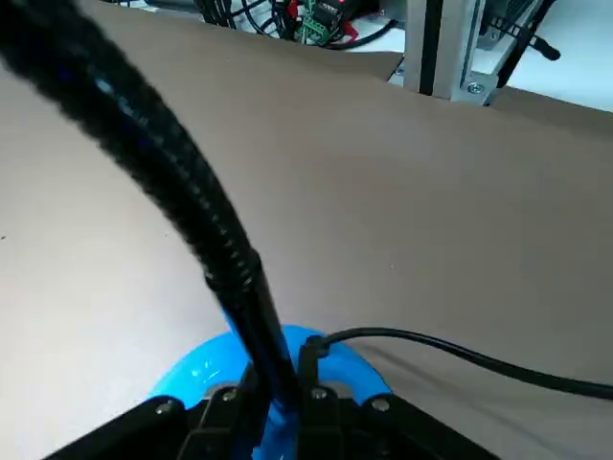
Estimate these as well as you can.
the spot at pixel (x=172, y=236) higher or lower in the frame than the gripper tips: higher
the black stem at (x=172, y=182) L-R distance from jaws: left by 11 mm
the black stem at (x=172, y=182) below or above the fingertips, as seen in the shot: above
